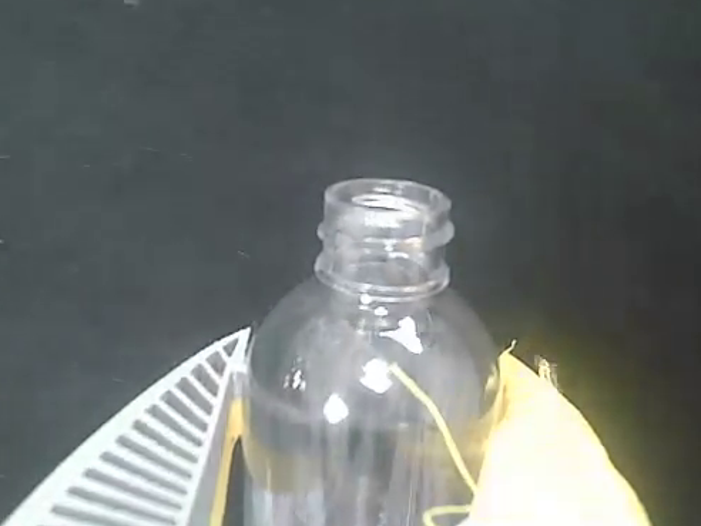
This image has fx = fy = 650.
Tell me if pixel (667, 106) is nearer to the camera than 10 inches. yes
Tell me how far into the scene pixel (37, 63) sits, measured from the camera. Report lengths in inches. 8.8 inches
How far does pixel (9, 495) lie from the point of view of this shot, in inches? 9.4 inches
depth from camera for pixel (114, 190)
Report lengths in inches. 8.9 inches
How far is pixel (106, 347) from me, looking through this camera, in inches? 9.1 inches
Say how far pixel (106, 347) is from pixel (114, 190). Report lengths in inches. 2.2 inches
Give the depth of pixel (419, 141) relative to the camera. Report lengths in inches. 8.6 inches
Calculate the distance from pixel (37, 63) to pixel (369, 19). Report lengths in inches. 4.6 inches
